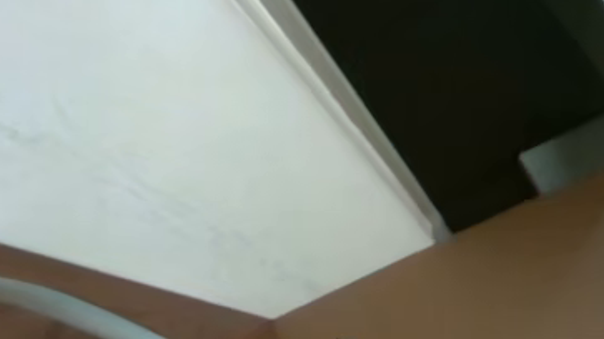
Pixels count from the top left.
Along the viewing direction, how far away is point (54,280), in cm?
60.2
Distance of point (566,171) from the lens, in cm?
94.6
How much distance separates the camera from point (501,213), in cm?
95.3
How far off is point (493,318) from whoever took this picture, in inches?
35.4
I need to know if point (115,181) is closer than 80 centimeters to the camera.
yes
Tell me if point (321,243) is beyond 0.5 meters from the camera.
yes
